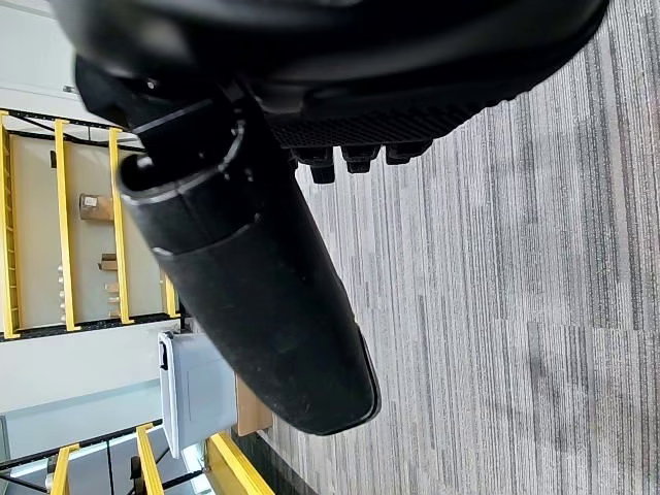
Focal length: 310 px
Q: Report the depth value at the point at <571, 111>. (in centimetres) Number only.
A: 55.2
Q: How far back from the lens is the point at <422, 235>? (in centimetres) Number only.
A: 85.4
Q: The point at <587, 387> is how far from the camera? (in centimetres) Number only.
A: 54.4
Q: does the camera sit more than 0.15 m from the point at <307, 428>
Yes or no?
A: No.
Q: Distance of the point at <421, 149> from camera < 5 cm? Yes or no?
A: No.
